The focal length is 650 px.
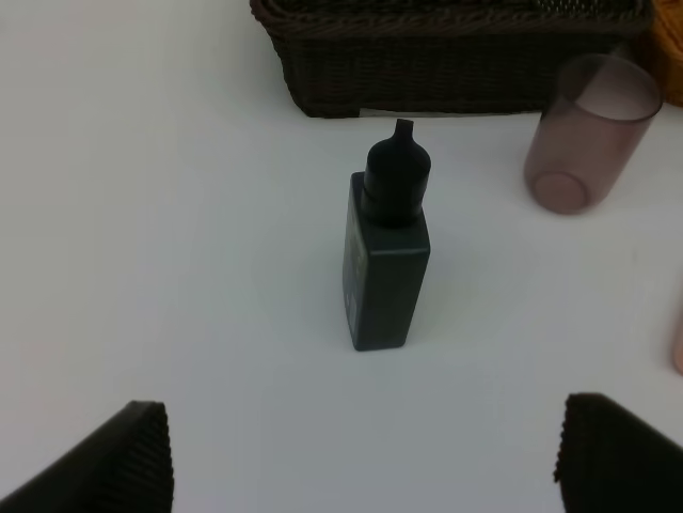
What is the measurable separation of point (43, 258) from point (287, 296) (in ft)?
0.550

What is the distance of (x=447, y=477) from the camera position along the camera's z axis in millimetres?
367

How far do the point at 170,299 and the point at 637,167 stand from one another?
382 mm

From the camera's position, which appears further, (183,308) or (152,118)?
(152,118)

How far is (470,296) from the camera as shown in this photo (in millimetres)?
444

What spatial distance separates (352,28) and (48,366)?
11.52 inches

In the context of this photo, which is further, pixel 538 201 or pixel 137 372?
pixel 538 201

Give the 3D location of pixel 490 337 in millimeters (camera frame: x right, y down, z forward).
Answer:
(94, 51, 425)

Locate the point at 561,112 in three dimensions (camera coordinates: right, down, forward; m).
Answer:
(0.143, -0.098, 0.435)

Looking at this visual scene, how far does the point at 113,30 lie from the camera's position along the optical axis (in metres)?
0.603

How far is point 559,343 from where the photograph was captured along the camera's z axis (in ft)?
1.394

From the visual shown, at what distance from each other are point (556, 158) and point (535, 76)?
0.094 meters

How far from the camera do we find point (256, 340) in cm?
41.3

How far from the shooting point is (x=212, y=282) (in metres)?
0.438

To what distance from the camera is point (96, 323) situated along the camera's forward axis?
414 mm

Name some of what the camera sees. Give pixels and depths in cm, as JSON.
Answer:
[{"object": "cup", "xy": [589, 133], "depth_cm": 42.7}, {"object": "dark basket", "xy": [448, 48], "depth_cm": 48.1}, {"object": "pump bottle", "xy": [386, 249], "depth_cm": 33.0}]

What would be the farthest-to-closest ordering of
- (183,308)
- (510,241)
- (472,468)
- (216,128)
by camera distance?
1. (216,128)
2. (510,241)
3. (183,308)
4. (472,468)

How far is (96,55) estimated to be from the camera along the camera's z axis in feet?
1.900
